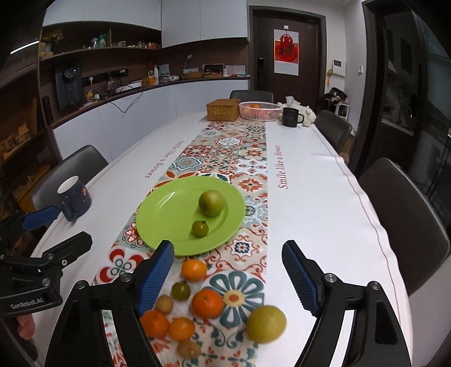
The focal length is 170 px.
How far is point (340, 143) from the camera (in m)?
0.625
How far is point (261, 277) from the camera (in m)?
0.241
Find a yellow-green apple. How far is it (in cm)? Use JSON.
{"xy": [266, 323], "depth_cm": 14.9}
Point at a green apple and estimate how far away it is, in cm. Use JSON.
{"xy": [212, 203], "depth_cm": 32.3}
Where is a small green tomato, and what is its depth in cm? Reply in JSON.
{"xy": [199, 228], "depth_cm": 28.7}
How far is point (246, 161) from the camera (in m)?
0.522
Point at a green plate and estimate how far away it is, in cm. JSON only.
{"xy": [169, 217], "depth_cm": 34.0}
